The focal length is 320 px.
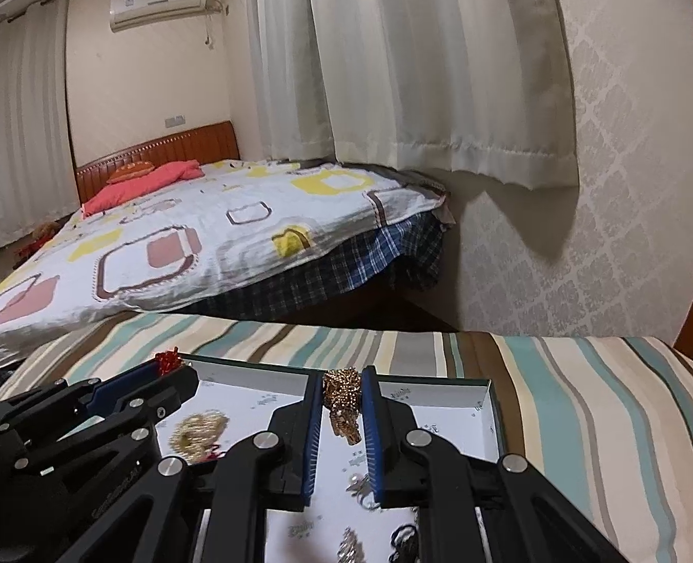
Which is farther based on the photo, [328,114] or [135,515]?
[328,114]

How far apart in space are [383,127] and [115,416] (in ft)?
2.944

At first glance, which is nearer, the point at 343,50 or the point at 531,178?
the point at 531,178

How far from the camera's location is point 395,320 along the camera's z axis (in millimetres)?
1124

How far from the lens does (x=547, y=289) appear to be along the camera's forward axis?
66.6 cm

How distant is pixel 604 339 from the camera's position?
32.0 cm

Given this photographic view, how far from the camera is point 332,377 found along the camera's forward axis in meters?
0.130

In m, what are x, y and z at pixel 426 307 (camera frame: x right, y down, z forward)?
(0.291, 0.091, 1.113)

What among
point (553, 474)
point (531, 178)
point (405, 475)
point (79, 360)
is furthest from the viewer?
point (531, 178)

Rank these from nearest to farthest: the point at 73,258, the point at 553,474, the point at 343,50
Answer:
the point at 553,474
the point at 73,258
the point at 343,50

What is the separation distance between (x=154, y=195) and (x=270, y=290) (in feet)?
4.007

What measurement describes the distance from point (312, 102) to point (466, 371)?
1.146 meters

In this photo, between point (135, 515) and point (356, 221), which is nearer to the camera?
point (135, 515)

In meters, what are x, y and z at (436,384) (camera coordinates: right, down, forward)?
(0.075, 0.084, 0.242)

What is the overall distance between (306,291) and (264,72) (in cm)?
117.1

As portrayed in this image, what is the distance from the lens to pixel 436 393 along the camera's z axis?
0.805 ft

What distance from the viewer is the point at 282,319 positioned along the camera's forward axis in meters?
0.744

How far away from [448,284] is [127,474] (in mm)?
1002

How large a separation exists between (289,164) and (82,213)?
5.178 ft

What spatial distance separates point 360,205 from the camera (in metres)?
0.756

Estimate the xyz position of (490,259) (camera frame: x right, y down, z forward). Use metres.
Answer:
(0.395, -0.064, 0.801)

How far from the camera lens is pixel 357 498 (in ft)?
0.606

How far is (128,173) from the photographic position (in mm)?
1703
